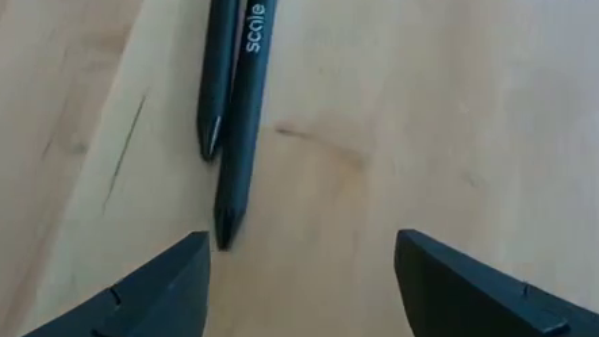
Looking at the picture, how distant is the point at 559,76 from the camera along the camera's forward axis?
0.542 ft

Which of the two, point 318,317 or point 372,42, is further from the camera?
point 372,42

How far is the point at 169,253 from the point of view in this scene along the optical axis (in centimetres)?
8.9

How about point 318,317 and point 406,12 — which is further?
point 406,12

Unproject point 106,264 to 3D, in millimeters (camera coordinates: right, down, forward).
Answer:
(-55, 27, 121)

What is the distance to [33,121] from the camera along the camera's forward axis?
0.423 ft

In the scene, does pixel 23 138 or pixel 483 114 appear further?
pixel 483 114

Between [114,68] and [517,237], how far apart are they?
0.140m

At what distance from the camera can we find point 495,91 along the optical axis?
159 millimetres

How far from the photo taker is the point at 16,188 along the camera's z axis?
0.123 m

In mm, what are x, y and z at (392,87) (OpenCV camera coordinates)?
(32, -28, 154)

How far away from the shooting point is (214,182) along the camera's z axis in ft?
0.432

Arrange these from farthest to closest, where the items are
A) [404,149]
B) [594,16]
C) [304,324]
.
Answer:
[594,16] → [404,149] → [304,324]

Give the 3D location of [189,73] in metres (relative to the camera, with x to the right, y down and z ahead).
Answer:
(-0.036, -0.031, 0.142)

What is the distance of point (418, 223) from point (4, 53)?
141mm

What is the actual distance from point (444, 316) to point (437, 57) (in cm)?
10.2

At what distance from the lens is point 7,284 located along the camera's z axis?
0.378 feet

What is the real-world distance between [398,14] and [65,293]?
0.466 feet

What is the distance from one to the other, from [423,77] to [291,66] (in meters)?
0.047

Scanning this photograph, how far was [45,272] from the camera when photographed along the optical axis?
11.8 cm

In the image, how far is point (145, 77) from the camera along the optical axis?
0.455ft

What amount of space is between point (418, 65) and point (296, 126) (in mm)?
50

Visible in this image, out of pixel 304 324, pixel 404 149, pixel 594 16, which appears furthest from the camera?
pixel 594 16
